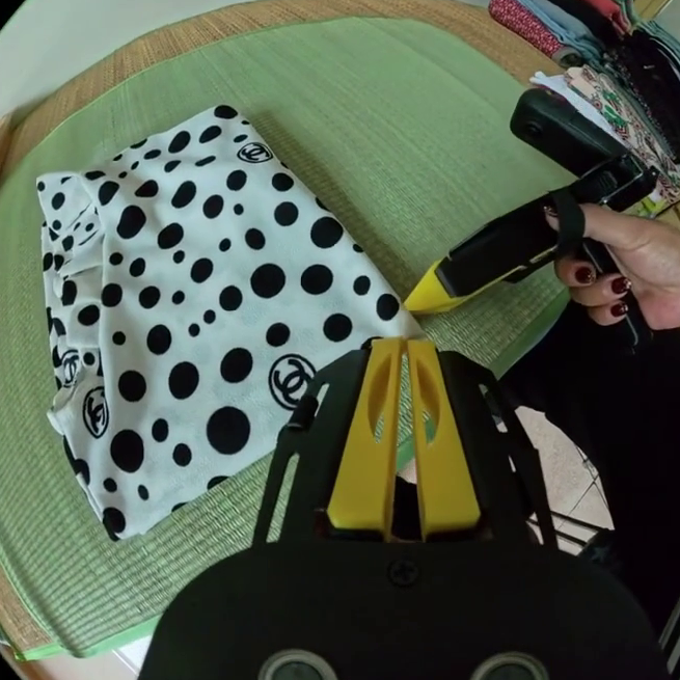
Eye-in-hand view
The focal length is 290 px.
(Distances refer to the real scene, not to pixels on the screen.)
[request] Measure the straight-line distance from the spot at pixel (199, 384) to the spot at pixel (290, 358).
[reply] 2.6 in
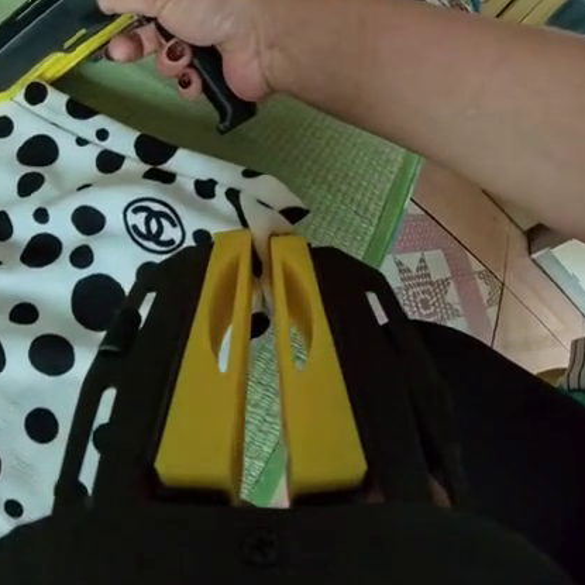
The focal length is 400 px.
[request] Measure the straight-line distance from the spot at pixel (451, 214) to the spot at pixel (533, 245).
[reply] 18.3 in
